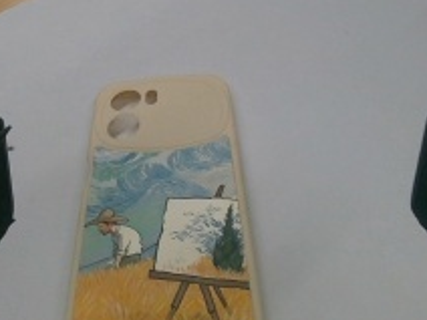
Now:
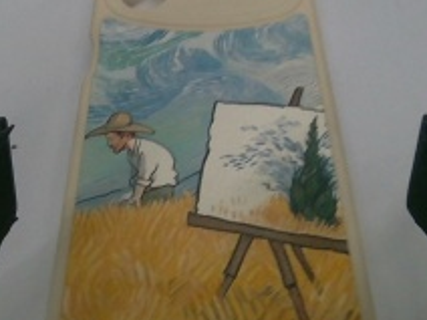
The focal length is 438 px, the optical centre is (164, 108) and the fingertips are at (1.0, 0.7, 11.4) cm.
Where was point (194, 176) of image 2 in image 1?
[153, 246]
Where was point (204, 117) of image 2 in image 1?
[160, 208]
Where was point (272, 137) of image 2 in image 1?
[203, 219]
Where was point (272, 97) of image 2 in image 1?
[204, 192]
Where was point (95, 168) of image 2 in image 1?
[91, 245]
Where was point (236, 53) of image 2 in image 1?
[181, 165]
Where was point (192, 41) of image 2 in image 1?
[153, 158]
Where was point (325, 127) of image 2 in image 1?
[237, 210]
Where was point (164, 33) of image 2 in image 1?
[135, 154]
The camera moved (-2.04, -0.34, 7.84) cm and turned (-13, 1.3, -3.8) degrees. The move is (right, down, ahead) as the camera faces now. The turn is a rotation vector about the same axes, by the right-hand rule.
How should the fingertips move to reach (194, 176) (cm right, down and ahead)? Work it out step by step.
Match in image 1: (153, 246)
Lens distortion: small
Without the rotation = (153, 246) rotated by (13, -1.3, 3.8) degrees = (138, 141)
Disparity in x = 138 − 194 = -56 px
Pixels from centre = 138 − 164 = -26 px
Depth = (focal length × move right − pixels from centre × move ahead) / disparity = (438 × (-2.04) − (-26) × 7.84) / (-56) = (-893.52 − (-203.84)) / (-56) = -689.68 / (-56) = 12.3 cm
Right of the camera = (x − centre x) × depth / focal length = (194 − 164) × 12.3 / 438 = 0.8 cm
Down from the camera = (y − centre y) × depth / focal length = (176 − 108) × 12.3 / 438 = 1.9 cm
Offset = (right, down, depth) − fingertips = (0.8, 1.9, 12.3) − (1.0, 0.7, 11.4) = (-0.2, 1.2, 0.9) cm
Between the fingers? maybe
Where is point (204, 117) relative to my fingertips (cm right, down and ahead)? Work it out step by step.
Match in image 1: (160, 208)
Lens distortion: small
Without the rotation = (160, 208) rotated by (13, -1.3, 3.8) degrees = (147, 106)
Disparity in x = 147 − 204 = -57 px
Pixels from centre = 147 − 164 = -17 px
Depth = (focal length × move right − pixels from centre × move ahead) / disparity = (438 × (-2.04) − (-17) × 7.84) / (-57) = (-893.52 − (-133.28)) / (-57) = -760.24 / (-57) = 13.3 cm
Right of the camera = (x − centre x) × depth / focal length = (204 − 164) × 13.3 / 438 = 1.2 cm
Down from the camera = (y − centre y) × depth / focal length = (117 − 108) × 13.3 / 438 = 0.3 cm
Offset = (right, down, depth) − fingertips = (1.2, 0.3, 13.3) − (1.0, 0.7, 11.4) = (0.2, -0.4, 1.9) cm
Between the fingers? no
